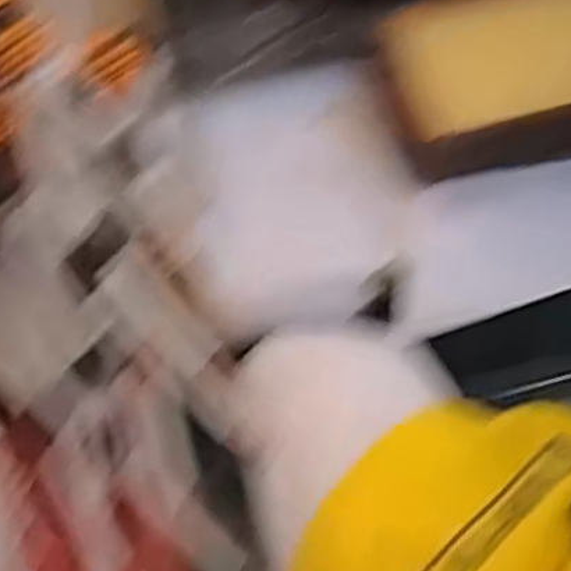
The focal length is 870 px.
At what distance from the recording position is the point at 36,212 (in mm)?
641

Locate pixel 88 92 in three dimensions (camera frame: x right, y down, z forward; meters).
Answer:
(-0.141, -0.140, 0.633)

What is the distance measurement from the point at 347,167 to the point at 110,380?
240mm

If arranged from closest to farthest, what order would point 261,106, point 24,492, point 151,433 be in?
point 24,492
point 151,433
point 261,106

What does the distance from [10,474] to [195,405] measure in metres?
0.120

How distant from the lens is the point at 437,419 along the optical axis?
60.0cm

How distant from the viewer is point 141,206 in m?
0.604

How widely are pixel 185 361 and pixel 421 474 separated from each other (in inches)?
6.80

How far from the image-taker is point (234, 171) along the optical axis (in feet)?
2.326

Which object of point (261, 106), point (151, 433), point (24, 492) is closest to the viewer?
point (24, 492)

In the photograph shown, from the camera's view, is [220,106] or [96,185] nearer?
[96,185]

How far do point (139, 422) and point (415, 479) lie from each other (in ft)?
0.661

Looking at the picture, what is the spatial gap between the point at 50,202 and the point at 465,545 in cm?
37.0

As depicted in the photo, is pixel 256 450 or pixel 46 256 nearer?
pixel 256 450

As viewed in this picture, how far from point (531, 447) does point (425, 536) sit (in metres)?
0.110

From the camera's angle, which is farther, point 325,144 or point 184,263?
point 325,144

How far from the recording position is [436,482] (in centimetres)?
56.9

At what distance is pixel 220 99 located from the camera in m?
0.717

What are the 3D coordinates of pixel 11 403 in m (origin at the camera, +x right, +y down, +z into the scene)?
(-0.185, 0.078, 0.628)

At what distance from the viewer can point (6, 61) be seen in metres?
0.611

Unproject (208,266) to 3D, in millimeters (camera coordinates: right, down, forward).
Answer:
(-53, -14, 619)

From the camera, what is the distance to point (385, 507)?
1.827ft

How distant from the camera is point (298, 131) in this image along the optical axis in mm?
697
